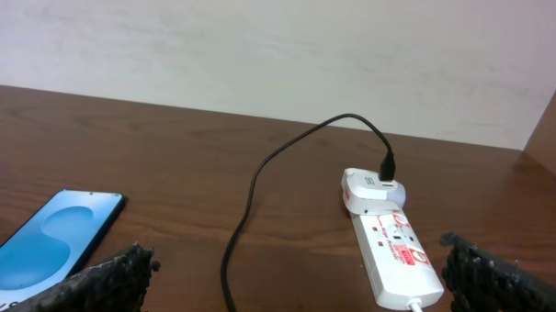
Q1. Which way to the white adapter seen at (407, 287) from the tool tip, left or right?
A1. Right.

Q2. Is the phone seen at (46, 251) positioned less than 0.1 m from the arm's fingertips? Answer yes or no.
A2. No.

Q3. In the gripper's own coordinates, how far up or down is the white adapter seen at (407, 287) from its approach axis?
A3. Down by 13.4 cm.

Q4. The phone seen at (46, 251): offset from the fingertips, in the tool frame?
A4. Left by 21.9 cm, down by 11.0 cm and forward by 13.3 cm.

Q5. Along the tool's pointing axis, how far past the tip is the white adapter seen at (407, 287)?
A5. ~11.9 cm.

